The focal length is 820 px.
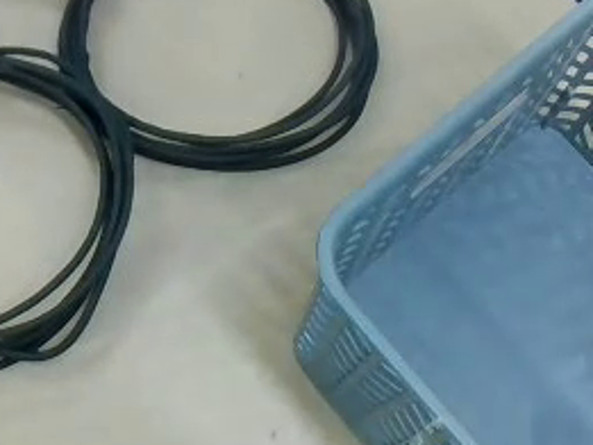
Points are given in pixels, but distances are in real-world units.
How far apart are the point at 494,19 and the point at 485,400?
227 mm

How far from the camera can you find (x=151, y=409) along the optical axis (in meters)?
0.364

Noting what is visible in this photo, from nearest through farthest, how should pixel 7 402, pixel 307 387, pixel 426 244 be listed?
pixel 7 402 < pixel 307 387 < pixel 426 244

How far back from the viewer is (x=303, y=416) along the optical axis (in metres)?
0.375

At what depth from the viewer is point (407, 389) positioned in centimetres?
27.4

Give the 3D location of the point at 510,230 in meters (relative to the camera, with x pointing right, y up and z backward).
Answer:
(0.113, -0.004, -0.422)

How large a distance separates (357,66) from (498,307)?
0.477 ft

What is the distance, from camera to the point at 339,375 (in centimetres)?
33.1

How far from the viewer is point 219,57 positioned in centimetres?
43.5

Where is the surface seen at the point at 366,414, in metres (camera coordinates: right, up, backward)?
(0.031, -0.080, -0.337)

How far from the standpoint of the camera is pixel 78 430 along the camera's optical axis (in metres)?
0.355

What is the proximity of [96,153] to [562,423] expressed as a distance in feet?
0.890

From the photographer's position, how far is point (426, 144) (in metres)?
0.290

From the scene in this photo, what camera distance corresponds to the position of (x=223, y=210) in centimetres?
40.5

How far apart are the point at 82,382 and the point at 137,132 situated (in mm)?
126

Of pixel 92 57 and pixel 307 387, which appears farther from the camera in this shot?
pixel 92 57

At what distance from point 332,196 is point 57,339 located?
0.154 m

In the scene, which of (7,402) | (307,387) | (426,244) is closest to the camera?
(7,402)

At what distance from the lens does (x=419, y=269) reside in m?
0.407

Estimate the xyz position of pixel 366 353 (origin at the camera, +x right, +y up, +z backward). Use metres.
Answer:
(0.025, -0.045, -0.284)

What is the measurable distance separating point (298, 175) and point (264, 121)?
0.114 feet

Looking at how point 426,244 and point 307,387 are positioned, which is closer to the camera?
point 307,387
